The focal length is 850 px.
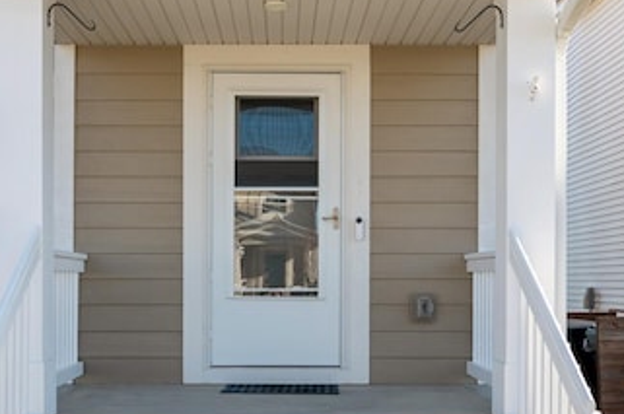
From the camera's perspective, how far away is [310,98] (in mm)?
5374

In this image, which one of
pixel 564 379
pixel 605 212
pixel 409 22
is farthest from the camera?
pixel 605 212

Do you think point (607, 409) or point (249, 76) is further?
point (607, 409)

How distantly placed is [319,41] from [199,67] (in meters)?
0.77

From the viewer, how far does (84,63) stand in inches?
208

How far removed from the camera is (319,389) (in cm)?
496

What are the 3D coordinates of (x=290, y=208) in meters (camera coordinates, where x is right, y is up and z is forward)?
(-0.14, -0.01, 5.34)

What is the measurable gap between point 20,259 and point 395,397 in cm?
218

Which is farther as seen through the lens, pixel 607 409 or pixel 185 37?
pixel 607 409

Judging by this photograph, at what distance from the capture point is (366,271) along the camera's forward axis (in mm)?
5302

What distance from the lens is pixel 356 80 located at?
535 cm

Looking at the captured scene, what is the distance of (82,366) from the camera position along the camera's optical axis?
16.4 ft

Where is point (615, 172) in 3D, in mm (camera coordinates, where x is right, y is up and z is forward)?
(3694, 422, 10496)

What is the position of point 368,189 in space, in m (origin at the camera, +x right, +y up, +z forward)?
(0.35, 0.11, 5.32)

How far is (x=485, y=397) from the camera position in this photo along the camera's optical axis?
465cm

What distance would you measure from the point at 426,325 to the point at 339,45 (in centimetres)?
184

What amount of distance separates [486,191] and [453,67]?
82cm

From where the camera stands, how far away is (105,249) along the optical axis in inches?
207

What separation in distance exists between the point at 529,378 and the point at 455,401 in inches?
35.1

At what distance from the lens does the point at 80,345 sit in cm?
521

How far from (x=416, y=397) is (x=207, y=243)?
1.61 meters

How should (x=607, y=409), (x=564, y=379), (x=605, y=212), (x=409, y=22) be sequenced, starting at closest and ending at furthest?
(x=564, y=379) < (x=409, y=22) < (x=607, y=409) < (x=605, y=212)

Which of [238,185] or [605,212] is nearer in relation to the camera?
[238,185]
